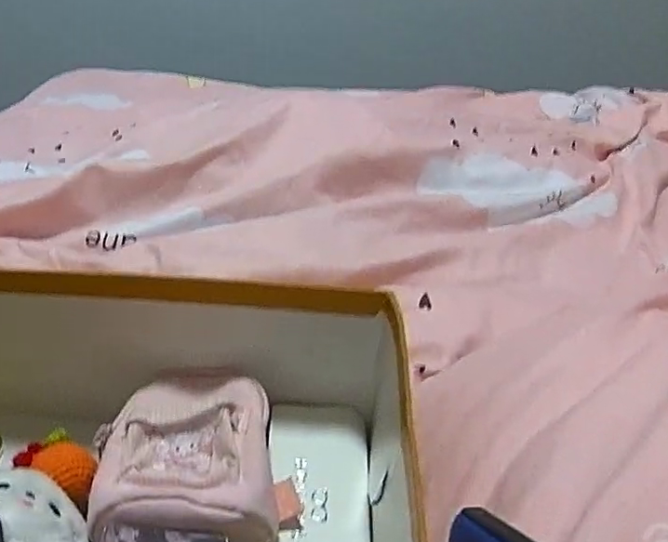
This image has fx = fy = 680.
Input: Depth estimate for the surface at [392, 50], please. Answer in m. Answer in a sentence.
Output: As far as I can tell, the surface at [392, 50] is 1.969 meters from the camera.
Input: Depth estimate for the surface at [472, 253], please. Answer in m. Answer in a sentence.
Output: As far as I can tell, the surface at [472, 253] is 0.615 meters from the camera.
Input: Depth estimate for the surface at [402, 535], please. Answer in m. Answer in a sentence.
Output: As far as I can tell, the surface at [402, 535] is 0.264 meters from the camera.
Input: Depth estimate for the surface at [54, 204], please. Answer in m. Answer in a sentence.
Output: As far as I can tell, the surface at [54, 204] is 0.627 meters from the camera.
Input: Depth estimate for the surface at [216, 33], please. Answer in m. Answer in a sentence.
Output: As far as I can tell, the surface at [216, 33] is 1.929 meters from the camera.
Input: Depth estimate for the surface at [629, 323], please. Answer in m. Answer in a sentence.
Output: As far as I can tell, the surface at [629, 323] is 0.396 meters from the camera.
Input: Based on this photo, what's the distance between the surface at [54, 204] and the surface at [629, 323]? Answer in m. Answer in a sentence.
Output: The straight-line distance between the surface at [54, 204] and the surface at [629, 323] is 0.509 meters.
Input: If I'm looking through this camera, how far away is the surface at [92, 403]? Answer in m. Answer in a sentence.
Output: The distance between the lens and the surface at [92, 403] is 0.408 meters.
